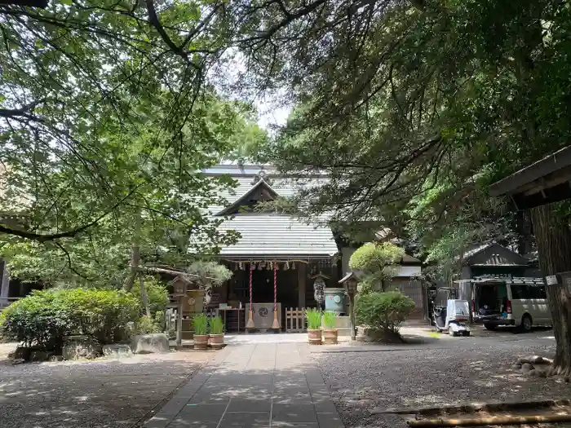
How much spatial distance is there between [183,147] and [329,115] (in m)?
2.43

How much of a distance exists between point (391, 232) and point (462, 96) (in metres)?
3.62

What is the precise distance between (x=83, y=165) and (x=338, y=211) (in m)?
4.25

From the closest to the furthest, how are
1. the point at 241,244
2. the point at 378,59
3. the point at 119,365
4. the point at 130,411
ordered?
the point at 130,411
the point at 378,59
the point at 119,365
the point at 241,244

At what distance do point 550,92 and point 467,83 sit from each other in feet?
11.2

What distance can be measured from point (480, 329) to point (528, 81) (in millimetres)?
14237

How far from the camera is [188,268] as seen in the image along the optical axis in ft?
41.9

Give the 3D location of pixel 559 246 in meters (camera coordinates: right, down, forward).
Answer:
(4.34, 0.52, 6.99)

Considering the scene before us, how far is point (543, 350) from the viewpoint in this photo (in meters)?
10.3

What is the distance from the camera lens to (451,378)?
7234 mm

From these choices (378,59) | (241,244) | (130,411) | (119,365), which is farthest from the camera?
(241,244)

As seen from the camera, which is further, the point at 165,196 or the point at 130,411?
the point at 165,196

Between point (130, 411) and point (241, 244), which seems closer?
point (130, 411)

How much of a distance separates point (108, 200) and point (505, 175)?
485 cm

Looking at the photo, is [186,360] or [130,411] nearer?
[130,411]

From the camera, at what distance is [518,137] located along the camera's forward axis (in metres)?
5.23

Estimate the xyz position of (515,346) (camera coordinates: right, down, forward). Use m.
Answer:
(6.04, 3.46, 11.58)

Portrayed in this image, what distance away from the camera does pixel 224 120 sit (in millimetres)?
7105

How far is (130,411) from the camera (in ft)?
18.4

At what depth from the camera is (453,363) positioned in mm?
8773

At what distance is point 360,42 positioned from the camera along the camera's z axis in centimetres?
713

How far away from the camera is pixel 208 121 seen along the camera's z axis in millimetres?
7359

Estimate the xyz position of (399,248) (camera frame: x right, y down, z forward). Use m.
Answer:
(3.71, 1.12, 14.40)
